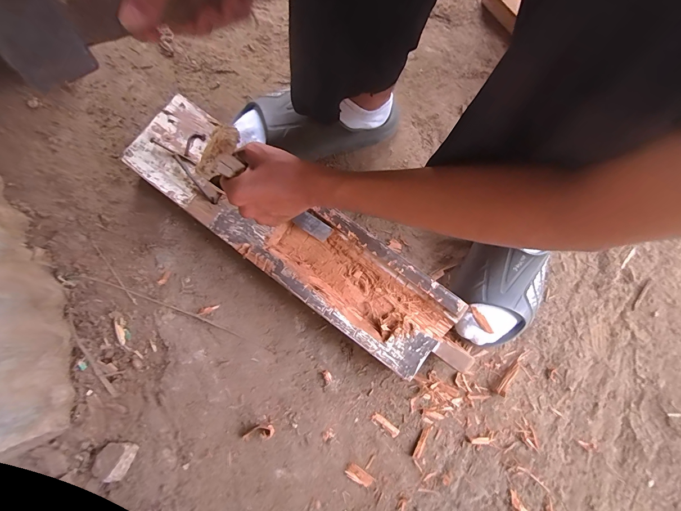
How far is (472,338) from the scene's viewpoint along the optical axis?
1.563 ft

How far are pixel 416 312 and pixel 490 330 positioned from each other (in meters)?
0.109

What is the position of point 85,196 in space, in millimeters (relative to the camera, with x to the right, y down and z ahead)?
(-427, -99, 549)

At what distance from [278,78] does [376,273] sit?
399mm

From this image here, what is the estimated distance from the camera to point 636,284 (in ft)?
1.659

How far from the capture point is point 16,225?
0.526m

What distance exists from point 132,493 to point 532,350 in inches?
24.22

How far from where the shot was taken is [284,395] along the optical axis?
48.4 cm

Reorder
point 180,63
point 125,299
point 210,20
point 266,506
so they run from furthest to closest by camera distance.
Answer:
point 180,63
point 125,299
point 266,506
point 210,20

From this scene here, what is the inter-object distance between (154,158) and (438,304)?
0.473 meters

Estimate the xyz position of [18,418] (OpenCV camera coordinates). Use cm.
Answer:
(-39.9, 20.2, 40.7)

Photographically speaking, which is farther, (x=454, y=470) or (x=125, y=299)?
(x=125, y=299)

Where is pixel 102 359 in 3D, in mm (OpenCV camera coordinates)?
(-374, 163, 516)

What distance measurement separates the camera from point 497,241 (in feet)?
0.869

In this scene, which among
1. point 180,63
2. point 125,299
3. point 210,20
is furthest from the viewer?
point 180,63

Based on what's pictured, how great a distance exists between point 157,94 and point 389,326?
0.568 meters

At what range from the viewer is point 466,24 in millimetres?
584

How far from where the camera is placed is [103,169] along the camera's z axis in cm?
56.0

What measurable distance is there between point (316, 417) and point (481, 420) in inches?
9.43

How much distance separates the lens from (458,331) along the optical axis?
48.2cm

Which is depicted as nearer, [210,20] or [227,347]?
[210,20]

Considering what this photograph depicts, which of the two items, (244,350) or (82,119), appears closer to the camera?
(244,350)

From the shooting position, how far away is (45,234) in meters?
0.546
